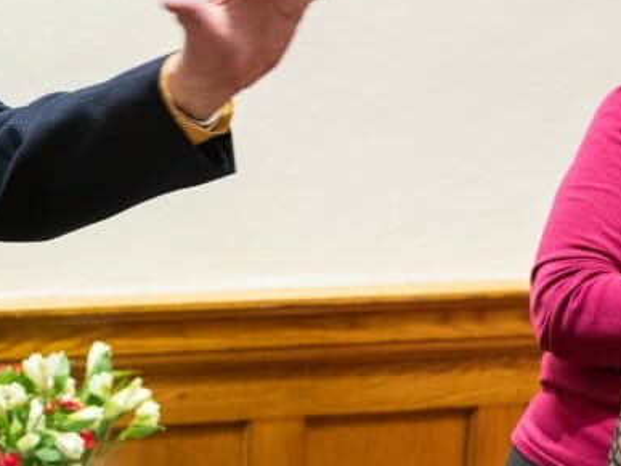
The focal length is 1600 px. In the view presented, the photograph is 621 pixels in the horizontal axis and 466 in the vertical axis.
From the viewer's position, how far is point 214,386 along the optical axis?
2.73 m

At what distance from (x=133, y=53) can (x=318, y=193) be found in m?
0.41

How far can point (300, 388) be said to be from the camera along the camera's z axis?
2789 mm

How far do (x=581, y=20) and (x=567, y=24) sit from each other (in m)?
0.03

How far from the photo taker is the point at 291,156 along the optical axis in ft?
9.01

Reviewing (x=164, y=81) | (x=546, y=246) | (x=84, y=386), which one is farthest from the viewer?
(x=84, y=386)

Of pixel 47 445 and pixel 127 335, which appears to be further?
pixel 127 335

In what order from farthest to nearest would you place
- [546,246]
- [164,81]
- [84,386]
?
[84,386], [546,246], [164,81]

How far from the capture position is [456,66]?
2.83 metres

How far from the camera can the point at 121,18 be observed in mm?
2600

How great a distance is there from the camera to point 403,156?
9.25 feet

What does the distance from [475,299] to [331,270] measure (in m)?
0.27

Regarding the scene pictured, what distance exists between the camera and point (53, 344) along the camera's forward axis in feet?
8.55

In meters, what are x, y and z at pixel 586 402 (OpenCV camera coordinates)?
(0.34, 0.21, 2.00)

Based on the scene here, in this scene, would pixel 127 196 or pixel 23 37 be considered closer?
pixel 127 196

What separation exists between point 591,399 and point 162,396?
0.93m

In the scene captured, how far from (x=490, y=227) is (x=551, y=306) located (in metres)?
0.98

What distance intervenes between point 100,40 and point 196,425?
67 cm

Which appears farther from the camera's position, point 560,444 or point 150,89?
point 560,444

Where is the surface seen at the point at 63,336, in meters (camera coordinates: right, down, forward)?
(-0.40, 0.17, 2.61)

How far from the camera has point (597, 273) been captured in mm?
1912

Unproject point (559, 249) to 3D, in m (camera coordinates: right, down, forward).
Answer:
(0.30, 0.02, 1.96)

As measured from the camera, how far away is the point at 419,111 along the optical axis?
9.24 feet
